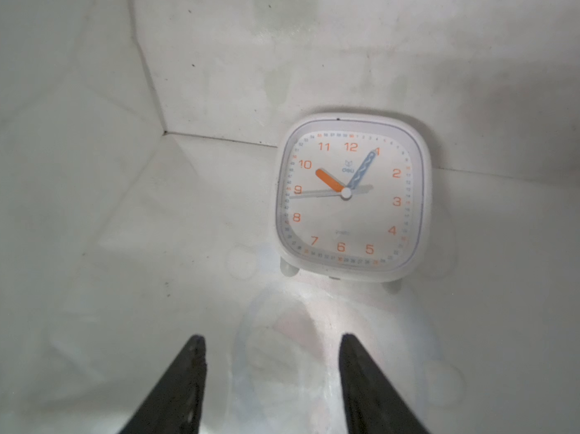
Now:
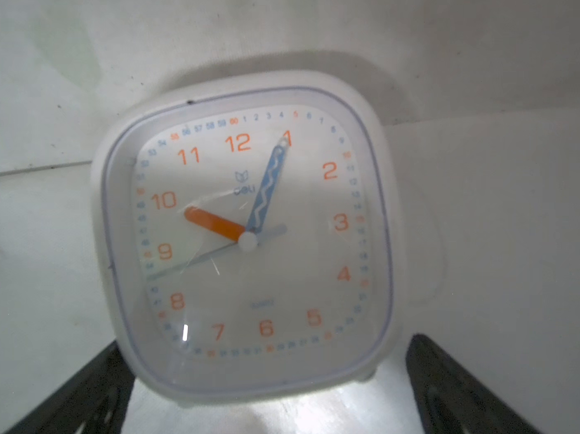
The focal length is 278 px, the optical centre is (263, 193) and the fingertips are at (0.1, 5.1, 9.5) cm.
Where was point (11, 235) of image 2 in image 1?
[203, 168]
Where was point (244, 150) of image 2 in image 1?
[353, 150]
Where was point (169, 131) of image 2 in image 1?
[317, 132]
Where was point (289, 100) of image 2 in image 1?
[384, 132]
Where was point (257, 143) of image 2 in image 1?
[361, 149]
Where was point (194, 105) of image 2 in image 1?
[338, 121]
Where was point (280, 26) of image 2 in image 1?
[383, 98]
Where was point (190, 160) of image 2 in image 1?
[324, 148]
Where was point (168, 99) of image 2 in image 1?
[327, 115]
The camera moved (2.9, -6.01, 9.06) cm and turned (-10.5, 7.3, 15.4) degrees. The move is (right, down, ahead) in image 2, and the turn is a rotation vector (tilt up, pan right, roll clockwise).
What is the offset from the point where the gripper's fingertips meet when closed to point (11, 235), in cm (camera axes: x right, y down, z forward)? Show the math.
Same point in image 1: (203, 168)
Lens distortion: small
Corrected for the turn = (203, 168) rotated by (10.5, -7.3, -15.4) degrees = (151, 137)
Disparity in x = 151 - 11 = 140 px
Pixels from centre = 151 - 263 = -112 px
Depth = (focal length * move right - pixels from centre * move ahead) / disparity = (278 * 2.9 - (-112) * 9.06) / 140 = (806.2 - (-1014.72)) / 140 = 1820.92 / 140 = 13.0 cm
Right of the camera = (x - centre x) * depth / focal length = (11 - 263) * 13.0 / 278 = -11.8 cm
Down from the camera = (y - centre y) * depth / focal length = (235 - 193) * 13.0 / 278 = 2.0 cm
From the fingertips = (right, down, depth) - fingertips = (-11.8, 2.0, 13.0) - (0.1, 5.1, 9.5) = (-11.9, -3.1, 3.5) cm
If I closed now, would that point be between the fingertips? no
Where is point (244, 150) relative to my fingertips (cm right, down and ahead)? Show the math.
Same point in image 1: (353, 150)
Lens distortion: small
Corrected for the turn = (353, 150) rotated by (10.5, -7.3, -15.4) degrees = (298, 80)
Disparity in y = 80 - 150 = -70 px
Pixels from centre = 80 - 193 = -113 px
Depth = (focal length * move down - pixels from centre * move ahead) / disparity = (278 * (-6.01) - (-113) * 9.06) / (-70) = (-1670.78 - (-1023.78)) / (-70) = -647 / (-70) = 9.2 cm
Right of the camera = (x - centre x) * depth / focal length = (244 - 263) * 9.2 / 278 = -0.6 cm
Down from the camera = (y - centre y) * depth / focal length = (150 - 193) * 9.2 / 278 = -1.4 cm
From the fingertips = (right, down, depth) - fingertips = (-0.6, -1.4, 9.2) - (0.1, 5.1, 9.5) = (-0.7, -6.5, -0.3) cm
If I closed now, would that point be between the fingertips? no
